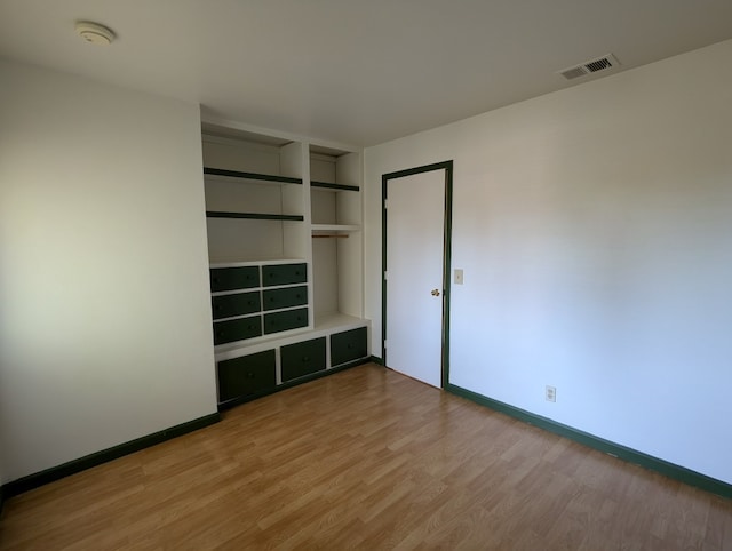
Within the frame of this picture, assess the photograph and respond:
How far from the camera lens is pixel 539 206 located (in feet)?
8.70

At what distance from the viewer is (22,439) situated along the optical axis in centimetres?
211

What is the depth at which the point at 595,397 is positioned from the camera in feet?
8.07

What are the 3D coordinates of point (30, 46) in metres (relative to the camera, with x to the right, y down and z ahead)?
(-1.72, -1.18, 1.82)

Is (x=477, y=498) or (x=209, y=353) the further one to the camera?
(x=209, y=353)

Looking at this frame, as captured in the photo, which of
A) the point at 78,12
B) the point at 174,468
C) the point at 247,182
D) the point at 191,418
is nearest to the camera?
the point at 78,12

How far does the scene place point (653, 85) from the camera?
6.89 ft

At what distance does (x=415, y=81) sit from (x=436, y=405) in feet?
8.46

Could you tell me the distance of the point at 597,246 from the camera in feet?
7.82

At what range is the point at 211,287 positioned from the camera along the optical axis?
2945mm

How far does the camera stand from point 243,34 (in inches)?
69.0

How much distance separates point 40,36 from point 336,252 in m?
3.17

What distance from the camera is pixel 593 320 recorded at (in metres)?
2.43

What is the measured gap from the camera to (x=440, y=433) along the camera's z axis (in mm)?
2701

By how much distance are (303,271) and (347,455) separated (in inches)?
70.4

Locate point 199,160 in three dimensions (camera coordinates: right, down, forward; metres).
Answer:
(-1.25, -0.86, 2.66)

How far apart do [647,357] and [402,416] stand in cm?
177

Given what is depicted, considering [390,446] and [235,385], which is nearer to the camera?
[390,446]

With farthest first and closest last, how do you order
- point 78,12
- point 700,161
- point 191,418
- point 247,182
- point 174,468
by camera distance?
point 247,182 → point 191,418 → point 174,468 → point 700,161 → point 78,12

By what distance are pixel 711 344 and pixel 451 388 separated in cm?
191

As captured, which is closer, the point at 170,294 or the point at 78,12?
the point at 78,12

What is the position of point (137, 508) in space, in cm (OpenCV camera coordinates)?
(-128, 131, 200)

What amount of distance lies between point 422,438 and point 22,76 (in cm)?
338
